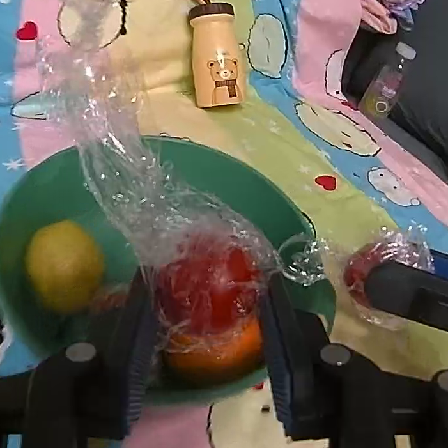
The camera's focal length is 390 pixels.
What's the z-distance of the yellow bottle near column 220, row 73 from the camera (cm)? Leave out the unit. 48.9
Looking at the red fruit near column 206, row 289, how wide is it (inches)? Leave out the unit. 1.1
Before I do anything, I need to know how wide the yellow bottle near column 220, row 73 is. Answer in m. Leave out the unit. 0.063
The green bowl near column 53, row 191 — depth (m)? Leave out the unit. 0.266
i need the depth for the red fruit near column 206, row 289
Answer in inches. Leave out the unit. 4.0
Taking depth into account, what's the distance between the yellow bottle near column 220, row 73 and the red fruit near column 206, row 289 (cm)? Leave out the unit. 42.3
